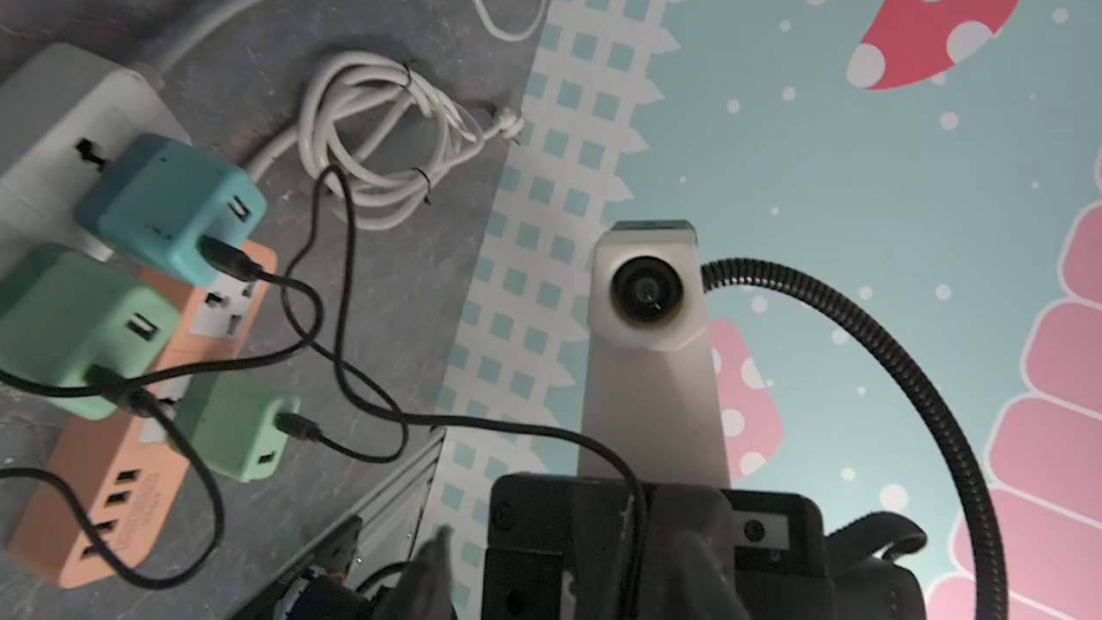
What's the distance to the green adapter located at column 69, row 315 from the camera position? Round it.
~18 centimetres

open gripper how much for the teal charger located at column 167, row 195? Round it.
~5 centimetres

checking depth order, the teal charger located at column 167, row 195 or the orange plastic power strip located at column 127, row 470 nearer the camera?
The teal charger

